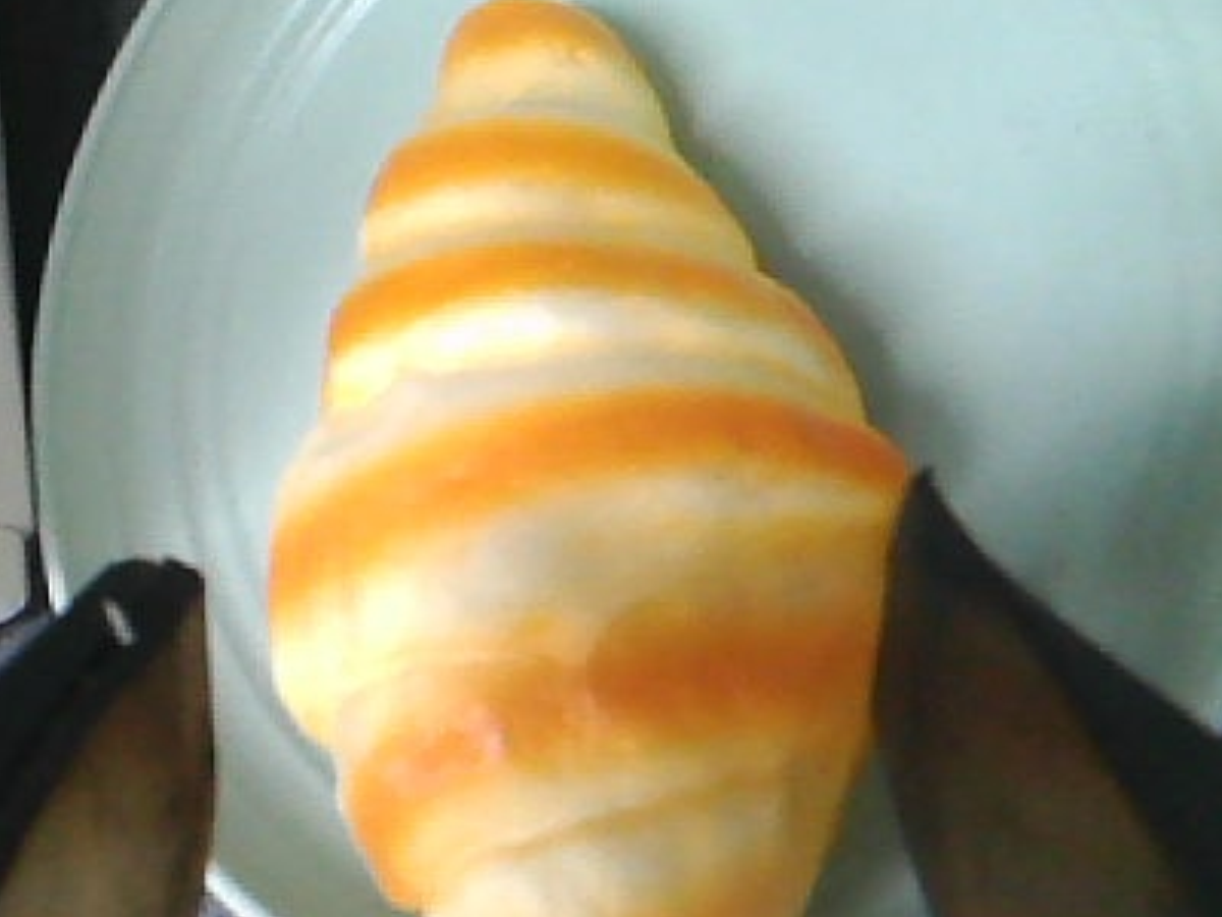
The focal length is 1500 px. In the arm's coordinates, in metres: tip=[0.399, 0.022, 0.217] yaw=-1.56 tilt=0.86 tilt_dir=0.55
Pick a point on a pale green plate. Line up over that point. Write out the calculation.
Pale green plate: at (973, 7)
Where the gripper would land: (790, 694)
Gap right in the picture ≈ 0.019 m
Gap up in the picture ≈ 0.093 m
Picture right, in the arm's axes = (cos(yaw), sin(yaw)) = (cos(-1.56), sin(-1.56)) = (0.011, -1.000)
Picture up, in the arm's axes = (-sin(yaw), cos(yaw)) = (1.000, 0.011)
Move = gap right * picture right + gap up * picture up = 0.019 * (0.011, -1.000) + 0.093 * (1.000, 0.011) = (0.093, -0.018) m
Target = tip + move = (0.399, 0.022) + (0.093, -0.018) = (0.492, 0.004) m
Distance to move = sqrt(0.093^2 + (-0.018)^2) = 0.095 m
Already lined up (within 0.02 m)? 0.095 >= 0.02, so no
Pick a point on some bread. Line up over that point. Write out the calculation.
Bread: at (591, 496)
Where the gripper would land: (790, 694)
Gap right in the picture ≈ -0.014 m
Gap up in the picture ≈ 0.020 m
Picture right, in the arm's axes = (cos(yaw), sin(yaw)) = (cos(-1.56), sin(-1.56)) = (0.011, -1.000)
Picture up, in the arm's axes = (-sin(yaw), cos(yaw)) = (1.000, 0.011)
Move = gap right * picture right + gap up * picture up = -0.014 * (0.011, -1.000) + 0.020 * (1.000, 0.011) = (0.020, 0.014) m
Target = tip + move = (0.399, 0.022) + (0.020, 0.014) = (0.419, 0.036) m
Distance to move = sqrt(0.020^2 + 0.014^2) = 0.024 m
Already lined up (within 0.02 m)? 0.024 >= 0.02, so no
